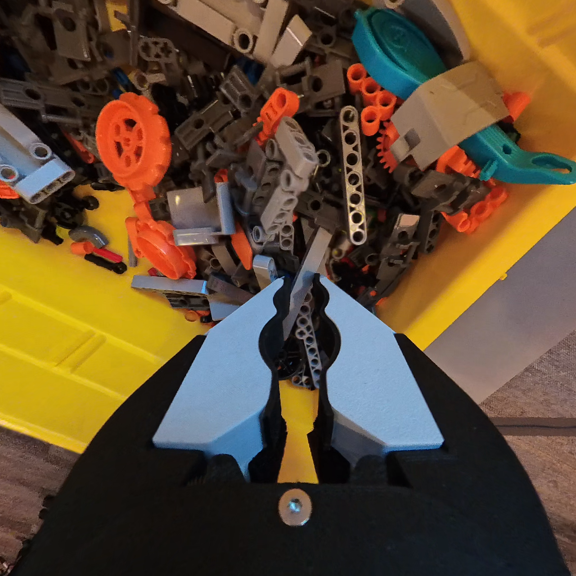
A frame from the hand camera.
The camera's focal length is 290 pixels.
How far into the scene is the yellow bin at pixel 52,334, counting from the camera, in cm? Answer: 14.7 centimetres.
What is the depth separation between the spot at pixel 378,503 and the grey beam at pixel 306,262, the farther of the two, in cm? Answer: 10.0 centimetres.
Give the depth of the spot at pixel 238,439 relative to the camera. I need it in cm. Answer: 6.6 centimetres.
Depth to the spot at pixel 293,290, please. I need it in cm. Answer: 14.8 centimetres.
Compare the depth of the spot at pixel 521,176 and the spot at pixel 89,282. Which is farther? Answer: The spot at pixel 89,282.
